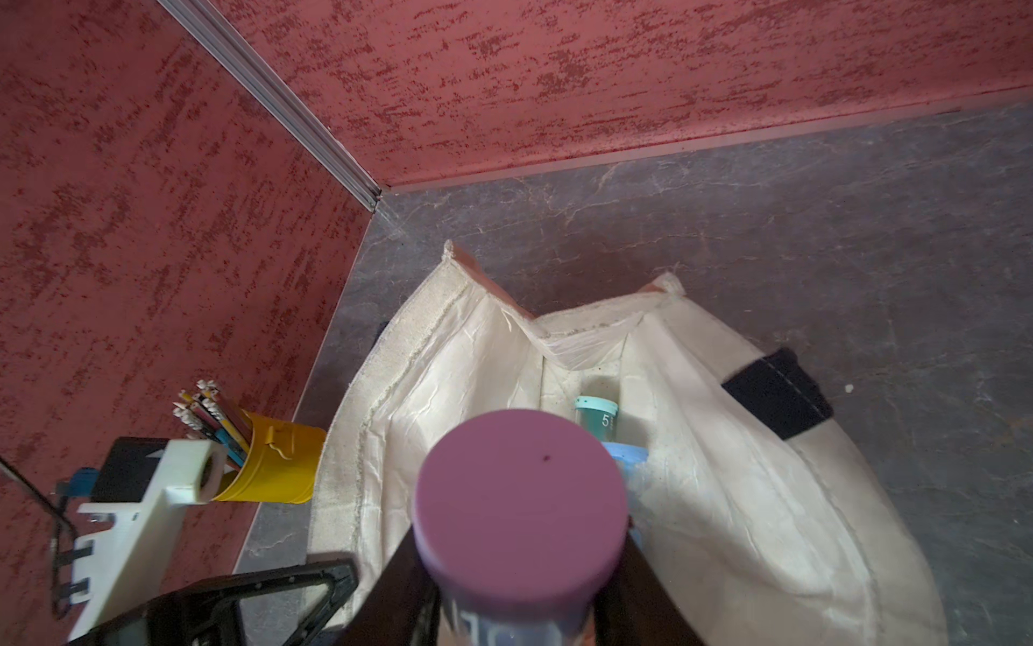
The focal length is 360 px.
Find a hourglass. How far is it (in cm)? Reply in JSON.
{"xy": [520, 499], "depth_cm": 7.2}
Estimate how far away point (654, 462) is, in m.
0.316
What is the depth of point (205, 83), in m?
0.485
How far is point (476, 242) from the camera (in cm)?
55.4
